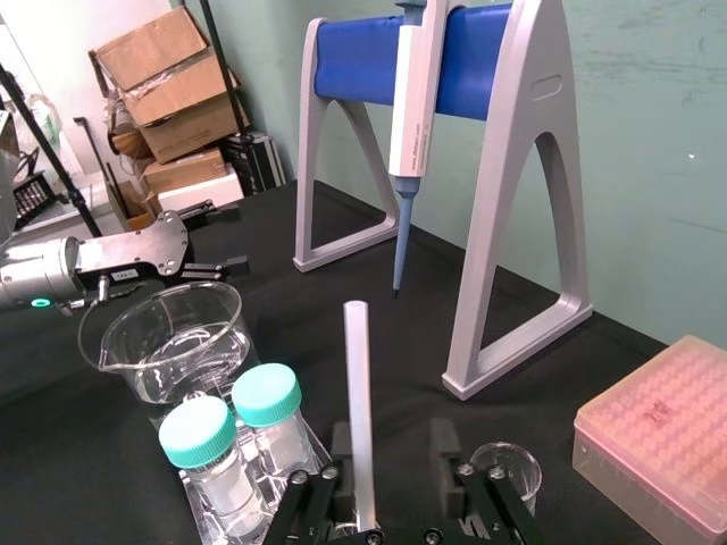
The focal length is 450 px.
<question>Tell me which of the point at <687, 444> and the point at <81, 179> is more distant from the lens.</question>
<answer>point at <81, 179></answer>
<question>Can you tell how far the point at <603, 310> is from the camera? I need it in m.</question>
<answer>0.75</answer>
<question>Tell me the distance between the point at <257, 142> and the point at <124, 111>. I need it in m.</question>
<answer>0.68</answer>
